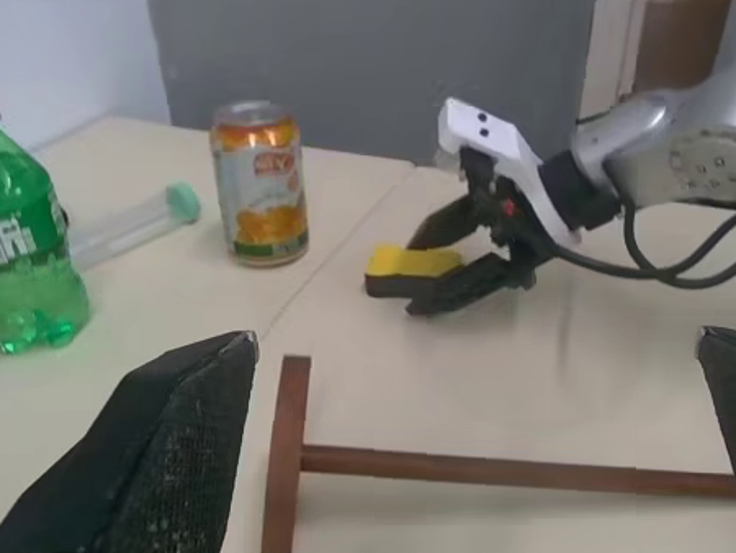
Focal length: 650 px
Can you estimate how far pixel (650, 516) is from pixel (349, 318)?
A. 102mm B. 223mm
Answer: B. 223mm
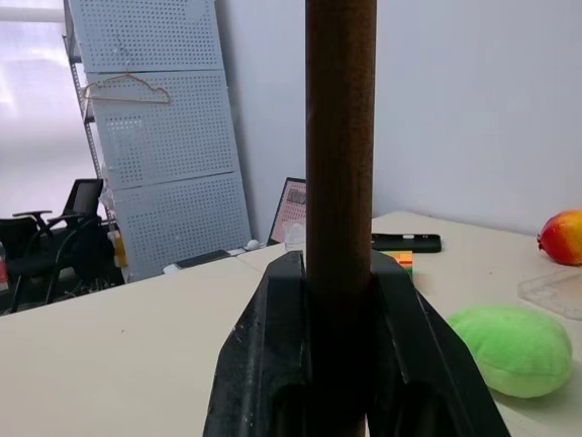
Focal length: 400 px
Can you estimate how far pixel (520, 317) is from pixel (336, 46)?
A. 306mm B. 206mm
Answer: A. 306mm
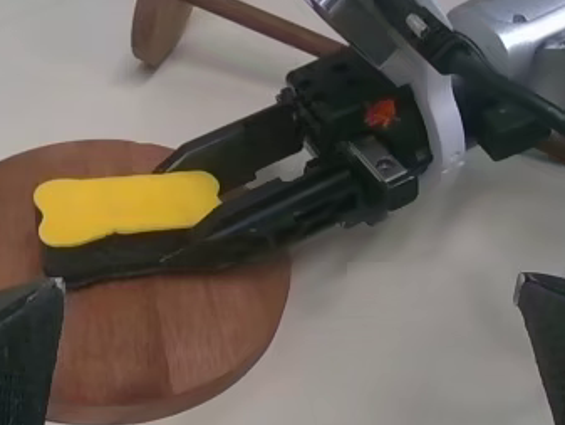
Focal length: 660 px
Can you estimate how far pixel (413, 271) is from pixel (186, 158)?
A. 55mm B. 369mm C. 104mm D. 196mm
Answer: C. 104mm
